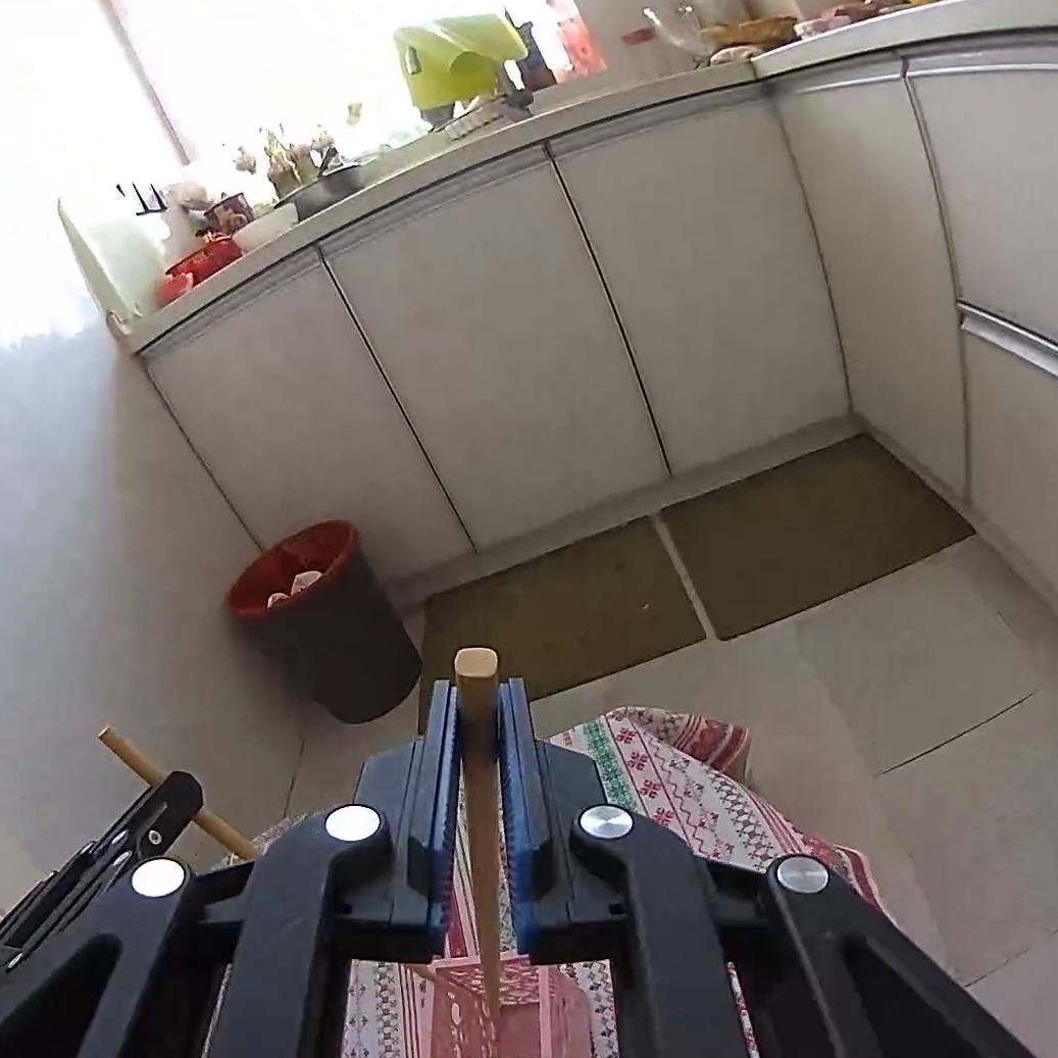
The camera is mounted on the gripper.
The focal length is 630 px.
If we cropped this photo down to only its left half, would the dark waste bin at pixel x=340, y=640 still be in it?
yes
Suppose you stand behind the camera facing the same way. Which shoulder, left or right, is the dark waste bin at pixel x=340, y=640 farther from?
right
